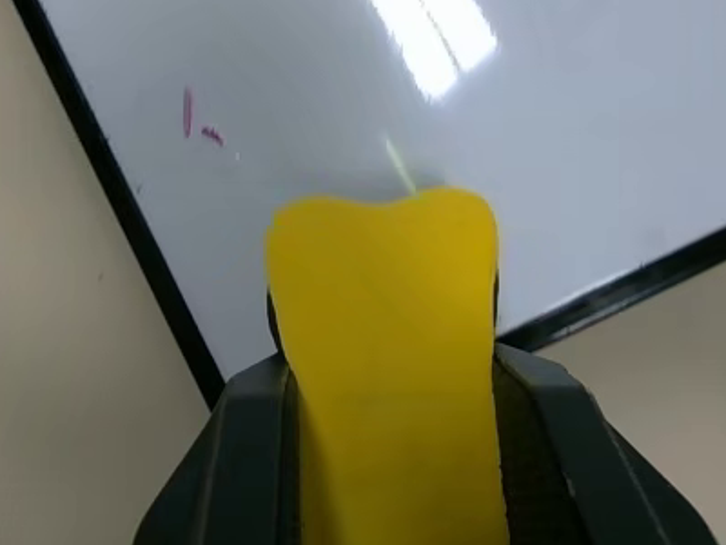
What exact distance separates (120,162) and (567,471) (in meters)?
0.090

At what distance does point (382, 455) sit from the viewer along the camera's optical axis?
0.273ft

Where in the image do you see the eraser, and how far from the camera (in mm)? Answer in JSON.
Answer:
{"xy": [387, 424], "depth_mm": 85}

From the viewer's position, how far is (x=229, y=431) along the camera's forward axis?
73mm

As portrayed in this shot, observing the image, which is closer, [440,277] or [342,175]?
[440,277]

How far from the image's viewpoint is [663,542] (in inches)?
2.50

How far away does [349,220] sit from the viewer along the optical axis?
0.093m

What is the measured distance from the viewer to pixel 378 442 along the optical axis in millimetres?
84

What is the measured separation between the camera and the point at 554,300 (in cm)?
11.9

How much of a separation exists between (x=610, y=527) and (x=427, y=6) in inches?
3.46

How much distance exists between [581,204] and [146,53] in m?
0.076

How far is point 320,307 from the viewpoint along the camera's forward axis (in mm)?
89

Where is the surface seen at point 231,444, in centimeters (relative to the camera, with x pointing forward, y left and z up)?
(7.1, 1.3, -1.7)

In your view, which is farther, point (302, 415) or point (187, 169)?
point (187, 169)

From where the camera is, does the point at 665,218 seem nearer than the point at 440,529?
No

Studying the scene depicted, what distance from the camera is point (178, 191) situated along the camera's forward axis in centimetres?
12.1

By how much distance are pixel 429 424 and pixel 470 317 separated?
0.048 ft

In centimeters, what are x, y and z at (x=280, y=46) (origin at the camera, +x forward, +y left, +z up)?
(12.0, 1.4, 3.7)
